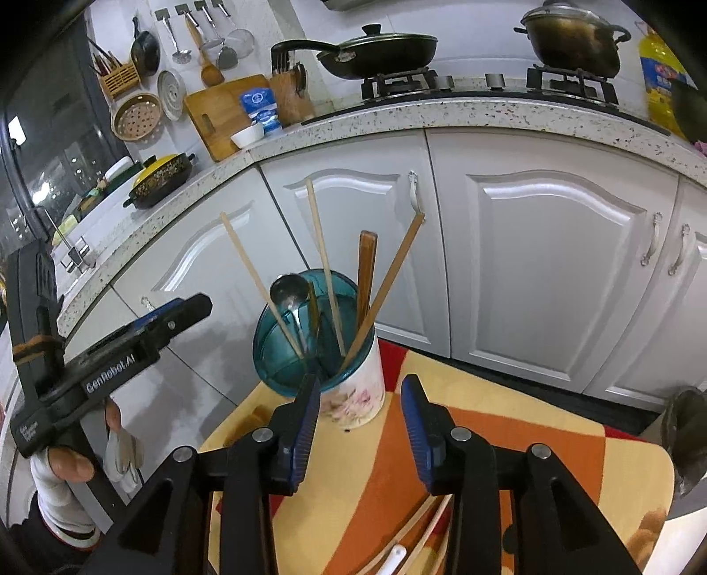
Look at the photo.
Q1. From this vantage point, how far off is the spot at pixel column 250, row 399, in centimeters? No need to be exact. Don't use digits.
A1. Thirty-seven centimetres

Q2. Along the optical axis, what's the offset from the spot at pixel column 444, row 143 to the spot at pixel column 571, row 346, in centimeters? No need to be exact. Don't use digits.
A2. Thirteen centimetres

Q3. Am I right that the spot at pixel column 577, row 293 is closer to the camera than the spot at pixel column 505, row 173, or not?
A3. Nope

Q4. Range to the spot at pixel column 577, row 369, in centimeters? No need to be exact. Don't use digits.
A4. Fifty-three centimetres

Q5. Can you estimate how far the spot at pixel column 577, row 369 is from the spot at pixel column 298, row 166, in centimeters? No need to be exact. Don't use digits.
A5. Eighty-six centimetres

